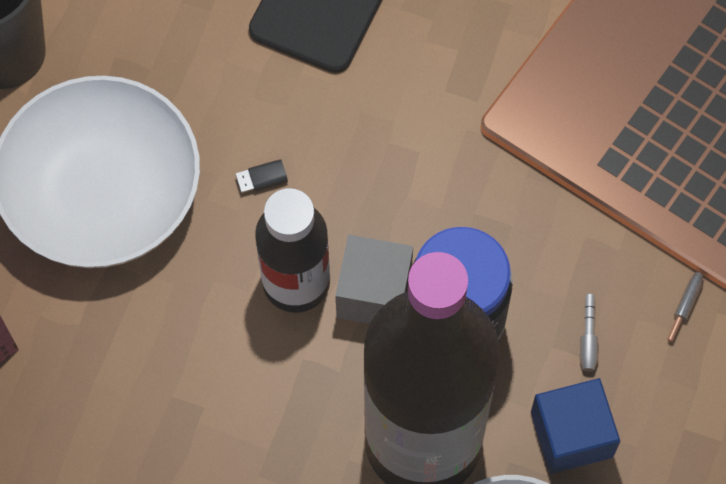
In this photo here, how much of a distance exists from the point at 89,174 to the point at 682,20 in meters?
0.424

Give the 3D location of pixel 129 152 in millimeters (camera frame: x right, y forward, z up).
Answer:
(-160, 1331, 61)

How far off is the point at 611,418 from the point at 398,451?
0.149 metres

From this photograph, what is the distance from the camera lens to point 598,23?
1.356 m

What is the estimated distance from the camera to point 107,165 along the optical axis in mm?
1327

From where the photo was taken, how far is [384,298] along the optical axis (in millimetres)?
1250

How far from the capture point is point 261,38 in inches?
53.45

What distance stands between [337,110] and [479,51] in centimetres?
10.9

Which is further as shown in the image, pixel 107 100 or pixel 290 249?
pixel 107 100

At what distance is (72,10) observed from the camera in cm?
137.5

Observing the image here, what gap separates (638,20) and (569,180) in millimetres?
132

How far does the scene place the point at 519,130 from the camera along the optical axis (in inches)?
52.23

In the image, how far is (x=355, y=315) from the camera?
1280mm

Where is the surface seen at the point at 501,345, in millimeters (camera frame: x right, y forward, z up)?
(91, 1283, -69)

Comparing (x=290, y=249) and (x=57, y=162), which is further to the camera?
(x=57, y=162)

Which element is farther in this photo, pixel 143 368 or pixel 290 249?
pixel 143 368

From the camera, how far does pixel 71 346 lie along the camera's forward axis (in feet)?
4.213
